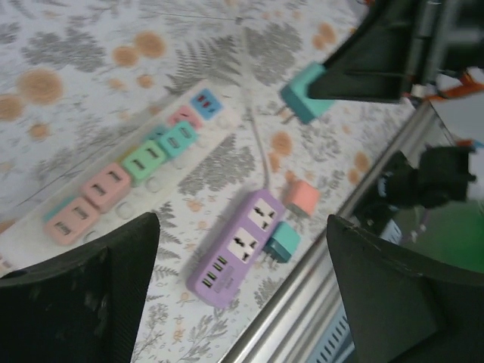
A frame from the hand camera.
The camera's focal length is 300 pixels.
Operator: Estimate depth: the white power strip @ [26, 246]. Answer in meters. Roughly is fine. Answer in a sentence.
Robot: The range from the camera to the white power strip @ [26, 246] is 0.27 m.
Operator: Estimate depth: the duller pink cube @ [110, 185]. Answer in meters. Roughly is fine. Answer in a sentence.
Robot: The range from the camera to the duller pink cube @ [110, 185] is 0.27 m.
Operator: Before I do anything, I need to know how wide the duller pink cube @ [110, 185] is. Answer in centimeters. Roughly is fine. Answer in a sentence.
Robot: The breadth of the duller pink cube @ [110, 185] is about 4 cm.
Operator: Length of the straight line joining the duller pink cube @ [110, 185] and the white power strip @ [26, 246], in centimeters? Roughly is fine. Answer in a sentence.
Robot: The segment joining the duller pink cube @ [110, 185] and the white power strip @ [26, 246] has a length of 10 cm.
